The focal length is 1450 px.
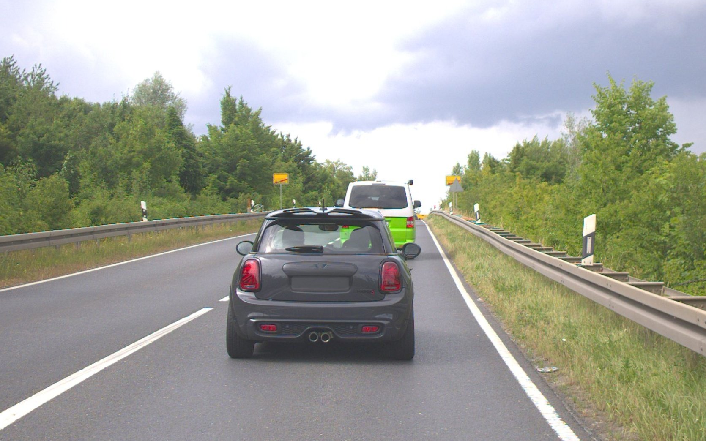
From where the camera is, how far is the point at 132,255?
3319 cm

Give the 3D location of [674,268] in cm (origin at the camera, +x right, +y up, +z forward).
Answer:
(473, -70, 2132)

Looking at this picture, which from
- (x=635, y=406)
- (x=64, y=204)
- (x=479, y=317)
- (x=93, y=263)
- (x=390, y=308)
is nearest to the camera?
(x=635, y=406)

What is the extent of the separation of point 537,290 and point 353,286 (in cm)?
885

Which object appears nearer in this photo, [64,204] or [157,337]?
[157,337]

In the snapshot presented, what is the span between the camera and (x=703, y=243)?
19.3 m

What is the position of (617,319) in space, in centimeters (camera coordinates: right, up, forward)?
(289, -107, 1586)

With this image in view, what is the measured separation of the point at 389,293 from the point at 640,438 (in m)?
3.43

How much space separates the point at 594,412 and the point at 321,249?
3.15m

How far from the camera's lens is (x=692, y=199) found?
63.1 feet

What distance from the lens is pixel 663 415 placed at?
947cm

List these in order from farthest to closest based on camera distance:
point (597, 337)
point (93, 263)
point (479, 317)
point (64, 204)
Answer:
point (64, 204), point (93, 263), point (479, 317), point (597, 337)

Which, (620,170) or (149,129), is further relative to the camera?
(149,129)

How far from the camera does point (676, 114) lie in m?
33.2

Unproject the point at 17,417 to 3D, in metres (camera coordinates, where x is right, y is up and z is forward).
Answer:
(-2.27, -1.32, 9.80)

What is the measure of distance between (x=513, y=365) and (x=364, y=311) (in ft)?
5.33

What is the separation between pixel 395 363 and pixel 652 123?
21.9m

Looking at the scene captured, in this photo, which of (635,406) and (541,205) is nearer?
(635,406)

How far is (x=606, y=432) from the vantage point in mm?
9776

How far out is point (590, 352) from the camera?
1276cm

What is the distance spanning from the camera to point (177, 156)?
62.7 meters

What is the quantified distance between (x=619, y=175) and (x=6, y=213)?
12.9 meters

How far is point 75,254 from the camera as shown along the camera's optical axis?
3086 cm
